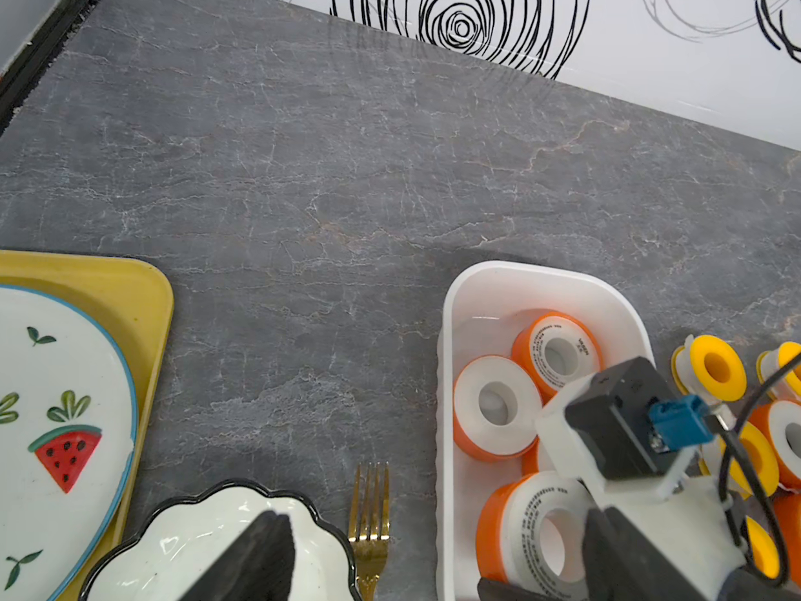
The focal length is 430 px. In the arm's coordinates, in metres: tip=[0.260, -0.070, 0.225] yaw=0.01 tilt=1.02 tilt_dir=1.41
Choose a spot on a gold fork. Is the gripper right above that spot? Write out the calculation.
Gold fork: pixel (370, 510)
Going straight down, the gripper lands at: (354, 543)
Offset right in the picture ≈ 0.013 m
Offset up in the picture ≈ 0.019 m
Picture right, in the arm's axes = (cos(yaw), sin(yaw)) = (cos(0.01), sin(0.01)) = (1.000, 0.010)
Picture up, in the arm's axes = (-sin(yaw), cos(yaw)) = (-0.010, 1.000)
Move = offset right · picture right + offset up · picture up = 0.013 · (1.000, 0.010) + 0.019 · (-0.010, 1.000) = (0.013, 0.019) m
New position = tip + move = (0.260, -0.070) + (0.013, 0.019) = (0.273, -0.051) m
Distance to move = √(0.013² + 0.019²) = 0.023 m
Lined up (within 0.02 m)? 0.023 ≥ 0.02, so no
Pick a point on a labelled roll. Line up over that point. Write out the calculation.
Labelled roll: pixel (499, 404)
Going straight down, the gripper lands at: (354, 543)
Offset right in the picture ≈ 0.105 m
Offset up in the picture ≈ 0.086 m
Picture right, in the arm's axes = (cos(yaw), sin(yaw)) = (cos(0.01), sin(0.01)) = (1.000, 0.010)
Picture up, in the arm's axes = (-sin(yaw), cos(yaw)) = (-0.010, 1.000)
Move = offset right · picture right + offset up · picture up = 0.105 · (1.000, 0.010) + 0.086 · (-0.010, 1.000) = (0.104, 0.087) m
New position = tip + move = (0.260, -0.070) + (0.104, 0.087) = (0.364, 0.017) m
Distance to move = √(0.104² + 0.087²) = 0.136 m
Lined up to begin with (within 0.02 m)? 0.136 ≥ 0.02, so no
